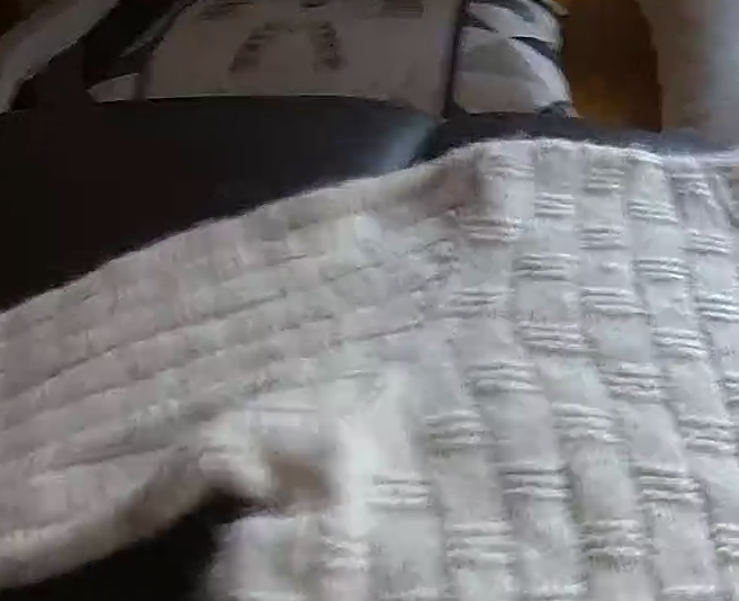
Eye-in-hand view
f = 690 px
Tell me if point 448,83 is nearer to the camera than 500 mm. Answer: nope
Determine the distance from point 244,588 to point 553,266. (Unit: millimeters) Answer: approximately 153 mm
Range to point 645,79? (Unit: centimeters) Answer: approximately 78.7 cm
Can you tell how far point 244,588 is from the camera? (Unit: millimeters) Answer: approximately 150 mm
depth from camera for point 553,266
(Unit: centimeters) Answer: approximately 24.1 cm
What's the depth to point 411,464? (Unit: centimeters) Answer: approximately 18.0 cm
